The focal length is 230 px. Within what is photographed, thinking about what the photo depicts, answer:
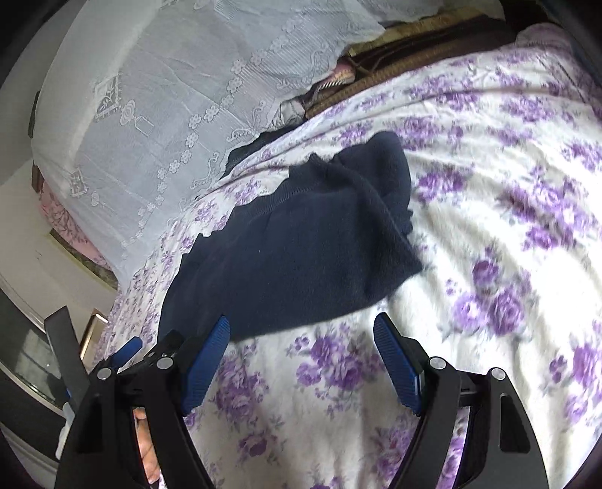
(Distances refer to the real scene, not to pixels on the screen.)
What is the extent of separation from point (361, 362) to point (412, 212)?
10.5 cm

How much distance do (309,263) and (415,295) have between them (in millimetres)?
84

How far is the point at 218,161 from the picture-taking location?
0.643 meters

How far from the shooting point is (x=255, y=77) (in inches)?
17.53

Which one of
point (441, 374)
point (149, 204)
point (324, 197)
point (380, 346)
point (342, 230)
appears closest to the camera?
point (441, 374)

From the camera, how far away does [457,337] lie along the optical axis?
0.290ft

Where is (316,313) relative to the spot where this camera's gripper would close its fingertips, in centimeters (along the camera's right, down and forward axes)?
(0.8, 0.2, 2.2)

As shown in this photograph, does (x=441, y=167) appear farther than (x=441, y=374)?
Yes

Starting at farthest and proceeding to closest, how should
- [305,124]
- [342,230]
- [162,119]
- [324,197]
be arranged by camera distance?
[162,119] → [305,124] → [324,197] → [342,230]

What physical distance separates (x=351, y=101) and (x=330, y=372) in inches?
14.24

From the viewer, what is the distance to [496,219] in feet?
0.335

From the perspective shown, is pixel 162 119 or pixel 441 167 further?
pixel 162 119

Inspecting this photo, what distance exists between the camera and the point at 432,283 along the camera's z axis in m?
0.116

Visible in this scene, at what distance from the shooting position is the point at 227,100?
502 mm

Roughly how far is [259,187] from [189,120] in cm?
41.0

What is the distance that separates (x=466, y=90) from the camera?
0.161m

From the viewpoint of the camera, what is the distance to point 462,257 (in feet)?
0.362

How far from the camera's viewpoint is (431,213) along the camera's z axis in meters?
0.143

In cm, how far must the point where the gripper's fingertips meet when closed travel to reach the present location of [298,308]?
3.3

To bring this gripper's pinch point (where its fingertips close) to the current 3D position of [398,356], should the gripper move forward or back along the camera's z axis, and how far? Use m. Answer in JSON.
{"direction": "back", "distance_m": 0.049}

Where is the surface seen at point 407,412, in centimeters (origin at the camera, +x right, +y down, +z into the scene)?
(4.9, 7.4, 8.2)

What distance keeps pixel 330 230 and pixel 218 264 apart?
0.138 meters

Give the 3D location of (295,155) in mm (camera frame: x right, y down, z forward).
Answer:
(-12, -155, 338)

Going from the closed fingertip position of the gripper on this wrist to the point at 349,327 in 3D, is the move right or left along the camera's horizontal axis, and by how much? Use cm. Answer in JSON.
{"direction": "right", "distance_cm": 2.8}

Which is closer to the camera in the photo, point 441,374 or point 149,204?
point 441,374

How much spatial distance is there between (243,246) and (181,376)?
177mm

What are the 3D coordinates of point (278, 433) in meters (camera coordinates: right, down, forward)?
(-0.014, 0.108, 0.109)
